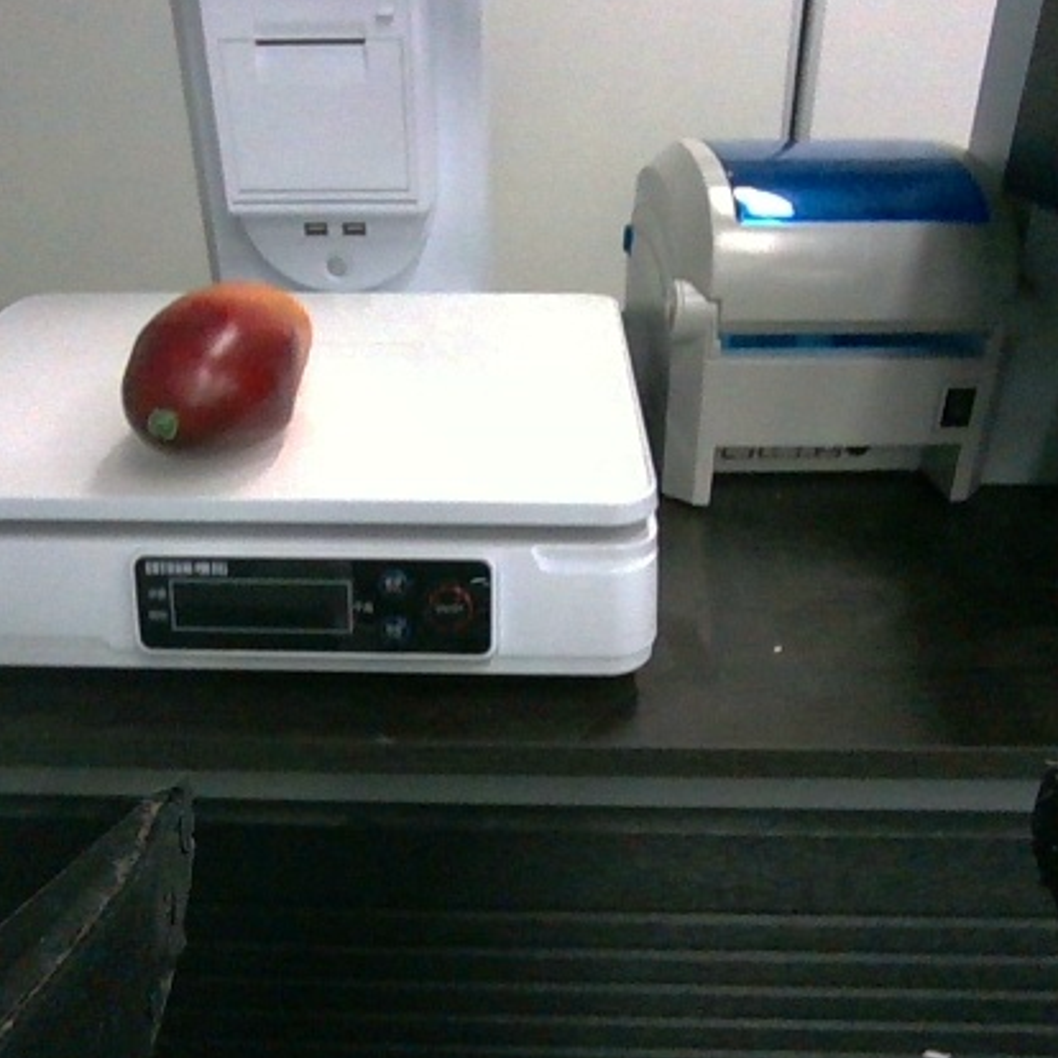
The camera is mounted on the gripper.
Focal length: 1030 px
> Grasp planning: width of the mango?
A. 25.9 centimetres
B. 6.6 centimetres
C. 13.1 centimetres
B
> Along the viewing direction, how far away is the black checkout?
A. 19.5 centimetres
B. 42.2 centimetres
B
> need distance the mango to the scale
A. 7.5 centimetres
B. 4.4 centimetres
A
